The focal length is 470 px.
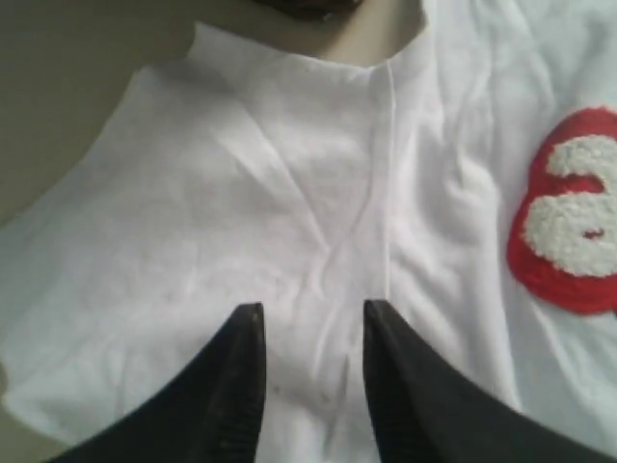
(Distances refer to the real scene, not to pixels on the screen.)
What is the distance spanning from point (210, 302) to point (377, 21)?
143mm

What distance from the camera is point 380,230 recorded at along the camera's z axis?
17.9 cm

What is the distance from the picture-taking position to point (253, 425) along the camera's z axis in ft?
0.33

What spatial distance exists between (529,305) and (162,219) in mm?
148

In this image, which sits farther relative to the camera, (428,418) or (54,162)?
(54,162)

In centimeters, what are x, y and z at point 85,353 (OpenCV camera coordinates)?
(-9.0, 5.8, 19.4)

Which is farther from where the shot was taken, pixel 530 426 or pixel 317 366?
pixel 317 366

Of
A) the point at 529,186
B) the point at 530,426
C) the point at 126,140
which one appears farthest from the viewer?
the point at 126,140

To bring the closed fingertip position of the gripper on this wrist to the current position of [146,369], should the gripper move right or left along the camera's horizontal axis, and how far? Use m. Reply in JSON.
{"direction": "left", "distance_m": 0.064}

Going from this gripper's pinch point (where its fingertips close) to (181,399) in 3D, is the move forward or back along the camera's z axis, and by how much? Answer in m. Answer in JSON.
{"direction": "back", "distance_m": 0.045}

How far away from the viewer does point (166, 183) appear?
21.3cm

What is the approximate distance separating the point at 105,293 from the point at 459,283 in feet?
0.47

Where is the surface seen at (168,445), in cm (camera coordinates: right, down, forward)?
(-1.8, 3.0, 6.2)

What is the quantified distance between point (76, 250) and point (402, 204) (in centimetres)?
14.3

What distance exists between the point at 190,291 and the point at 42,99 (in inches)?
5.30

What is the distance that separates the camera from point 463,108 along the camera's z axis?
0.19 meters

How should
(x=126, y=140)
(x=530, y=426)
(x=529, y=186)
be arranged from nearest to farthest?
(x=530, y=426)
(x=529, y=186)
(x=126, y=140)

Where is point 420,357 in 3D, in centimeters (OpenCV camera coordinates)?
(2.1, 2.7, 8.7)

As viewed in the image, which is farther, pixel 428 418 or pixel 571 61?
pixel 571 61

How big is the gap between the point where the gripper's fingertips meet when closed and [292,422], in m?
0.06

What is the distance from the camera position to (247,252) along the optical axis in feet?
0.63

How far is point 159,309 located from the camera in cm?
19.4

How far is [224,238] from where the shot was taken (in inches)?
7.78

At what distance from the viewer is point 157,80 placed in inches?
9.15

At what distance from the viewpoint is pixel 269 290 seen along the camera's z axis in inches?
7.22

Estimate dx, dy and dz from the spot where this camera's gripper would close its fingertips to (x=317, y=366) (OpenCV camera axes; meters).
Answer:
(0.002, 0.023, 0.049)

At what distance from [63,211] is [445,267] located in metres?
0.17
